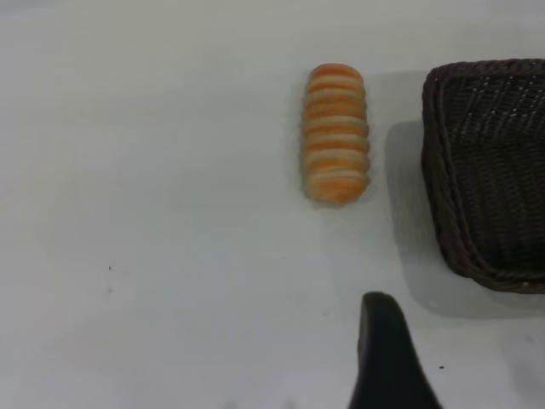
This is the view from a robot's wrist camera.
### Range to the basket at (490, 170), in m? Answer in JSON.
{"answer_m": 0.517}

### From this vantage point, how far off is the bread at (336, 131), in m? Answer in JSON.
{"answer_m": 0.493}

### Find the distance between the bread at (336, 131) and the basket at (490, 170). Report lengths in m. Answer in JSON.
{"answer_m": 0.159}

### distance camera the spot at pixel (339, 197)
Report lengths in m. Answer in JSON.
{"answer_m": 0.483}

### Would you say the spot at pixel (433, 310) sits under 1 m away from the camera? Answer in JSON.
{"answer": true}

### I need to know which of the spot at pixel (86, 235) and the spot at pixel (176, 44) is farther from the camera. Answer in JSON.
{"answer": "spot at pixel (176, 44)"}

### What depth would a depth sensor at the camera report for the spot at pixel (329, 108), in m? Answer in JSON.
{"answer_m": 0.502}

### Less than 0.9 m between the lens and the spot at pixel (513, 231)? Answer in JSON.
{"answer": true}

